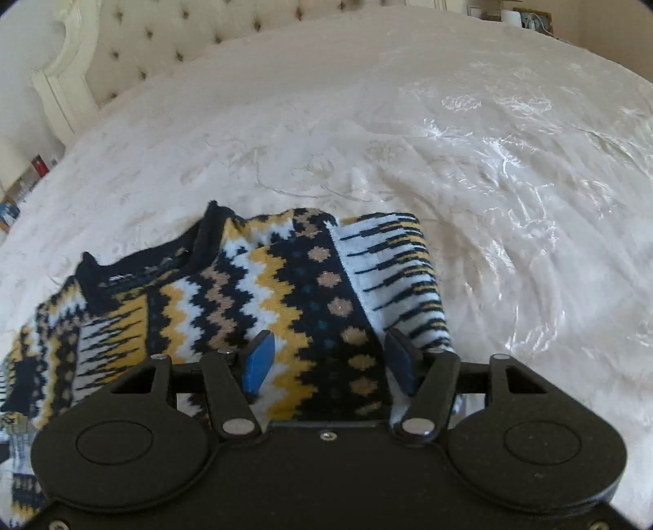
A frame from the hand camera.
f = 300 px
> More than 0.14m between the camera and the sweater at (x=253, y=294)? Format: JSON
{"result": true}
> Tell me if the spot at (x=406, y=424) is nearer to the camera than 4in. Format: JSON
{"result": true}
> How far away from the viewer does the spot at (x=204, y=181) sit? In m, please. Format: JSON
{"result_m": 0.313}
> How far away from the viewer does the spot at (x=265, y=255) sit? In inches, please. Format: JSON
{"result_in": 7.6}
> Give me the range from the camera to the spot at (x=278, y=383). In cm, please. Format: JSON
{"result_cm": 14.0}
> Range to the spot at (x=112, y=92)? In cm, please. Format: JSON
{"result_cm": 64.9}
